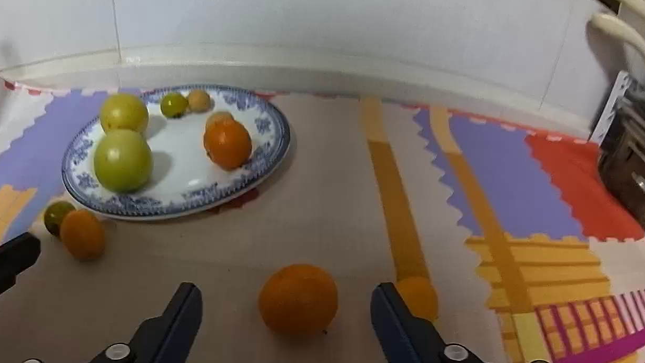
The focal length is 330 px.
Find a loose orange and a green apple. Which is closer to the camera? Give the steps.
Loose orange: pixel (298, 300), depth ≈ 14.8 cm
Green apple: pixel (123, 160), depth ≈ 21.8 cm
Depths: 14.8 < 21.8
Closer to the camera: loose orange
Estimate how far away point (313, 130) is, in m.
0.32
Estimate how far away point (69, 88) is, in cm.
37.0
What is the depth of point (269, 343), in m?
0.16
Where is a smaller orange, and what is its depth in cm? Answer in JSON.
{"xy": [82, 235], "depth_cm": 17.9}
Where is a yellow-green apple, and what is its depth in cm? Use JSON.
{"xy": [123, 113], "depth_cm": 26.5}
